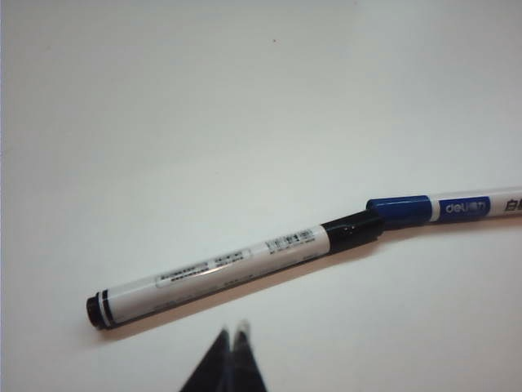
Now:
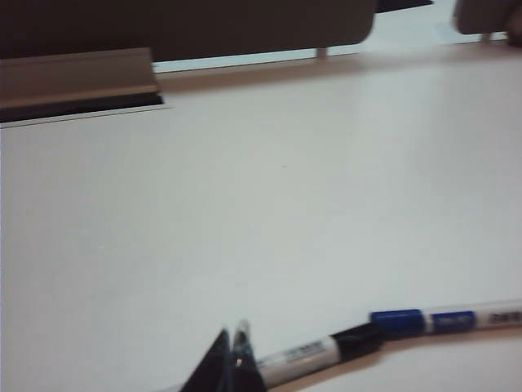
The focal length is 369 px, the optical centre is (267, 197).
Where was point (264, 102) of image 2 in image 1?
out of view
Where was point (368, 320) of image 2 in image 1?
[366, 208]
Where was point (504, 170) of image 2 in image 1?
out of view
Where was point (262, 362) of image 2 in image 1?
[240, 253]
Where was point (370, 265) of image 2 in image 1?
[369, 149]
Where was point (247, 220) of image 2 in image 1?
[226, 99]
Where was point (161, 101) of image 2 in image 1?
out of view
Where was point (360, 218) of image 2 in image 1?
[359, 98]
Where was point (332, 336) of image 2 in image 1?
[323, 225]
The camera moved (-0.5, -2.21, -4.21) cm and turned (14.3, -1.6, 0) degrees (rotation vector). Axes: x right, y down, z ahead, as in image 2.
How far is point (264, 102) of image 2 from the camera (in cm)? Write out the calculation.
Same point in image 1: out of view, so can't triangulate
Estimated depth ≈ 54.7 cm
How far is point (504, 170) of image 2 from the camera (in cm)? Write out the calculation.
Same point in image 1: out of view, so can't triangulate
Estimated depth ≈ 39.4 cm
